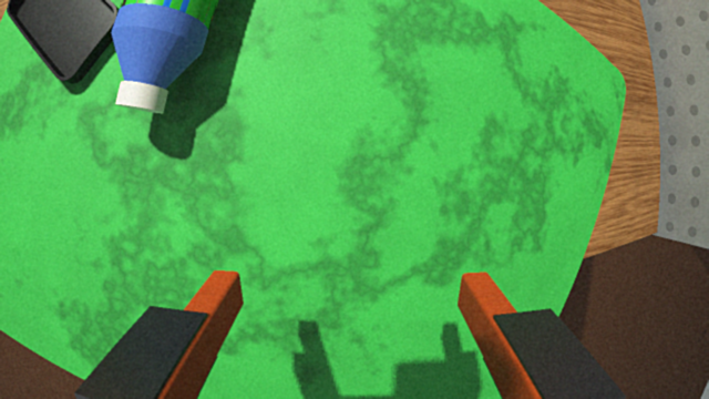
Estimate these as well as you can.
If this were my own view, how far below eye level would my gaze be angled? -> 77 deg
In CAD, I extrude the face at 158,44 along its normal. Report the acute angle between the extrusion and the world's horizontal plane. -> 48 deg
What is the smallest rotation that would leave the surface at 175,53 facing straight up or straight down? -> 63 deg
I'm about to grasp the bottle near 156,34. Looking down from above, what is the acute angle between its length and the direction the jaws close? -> 78 deg
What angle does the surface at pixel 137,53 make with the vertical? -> 58 deg
